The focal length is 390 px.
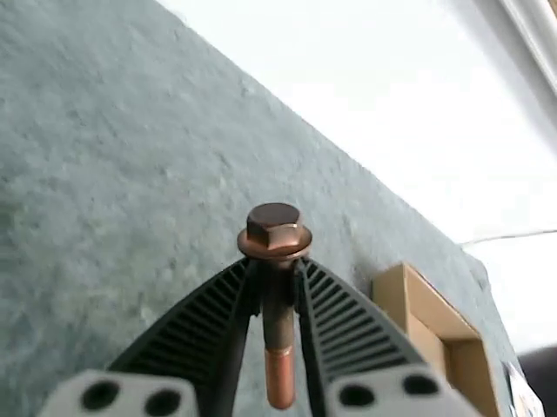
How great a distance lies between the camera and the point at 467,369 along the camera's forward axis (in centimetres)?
41.6

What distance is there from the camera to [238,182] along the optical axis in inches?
13.55

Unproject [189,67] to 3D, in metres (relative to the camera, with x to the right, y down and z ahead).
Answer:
(-0.087, -0.140, 0.385)

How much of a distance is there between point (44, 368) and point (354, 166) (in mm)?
455

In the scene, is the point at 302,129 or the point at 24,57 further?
the point at 302,129

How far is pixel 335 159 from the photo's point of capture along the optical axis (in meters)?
0.533

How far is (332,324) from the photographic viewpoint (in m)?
0.095

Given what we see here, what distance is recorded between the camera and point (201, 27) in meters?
0.395

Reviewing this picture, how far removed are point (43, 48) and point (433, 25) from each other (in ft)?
1.206

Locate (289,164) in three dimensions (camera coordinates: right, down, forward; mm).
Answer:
(13, -50, 435)

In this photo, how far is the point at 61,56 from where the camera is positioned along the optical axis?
0.878ft

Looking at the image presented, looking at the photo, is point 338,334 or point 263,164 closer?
point 338,334

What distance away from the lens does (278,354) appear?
0.139 metres

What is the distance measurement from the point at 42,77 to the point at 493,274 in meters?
0.786

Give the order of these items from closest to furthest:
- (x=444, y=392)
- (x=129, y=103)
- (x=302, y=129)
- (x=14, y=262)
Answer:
(x=444, y=392)
(x=14, y=262)
(x=129, y=103)
(x=302, y=129)

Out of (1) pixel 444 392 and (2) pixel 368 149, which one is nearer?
(1) pixel 444 392

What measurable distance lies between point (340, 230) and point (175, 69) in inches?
9.45

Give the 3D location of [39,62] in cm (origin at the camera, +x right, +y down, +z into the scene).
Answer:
(-15.2, -9.4, 25.0)

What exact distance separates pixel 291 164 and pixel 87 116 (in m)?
0.231

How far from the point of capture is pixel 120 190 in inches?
9.60

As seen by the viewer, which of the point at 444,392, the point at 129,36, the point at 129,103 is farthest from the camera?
the point at 129,36

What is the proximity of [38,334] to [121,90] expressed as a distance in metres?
0.190

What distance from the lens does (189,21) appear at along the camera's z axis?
0.390 meters
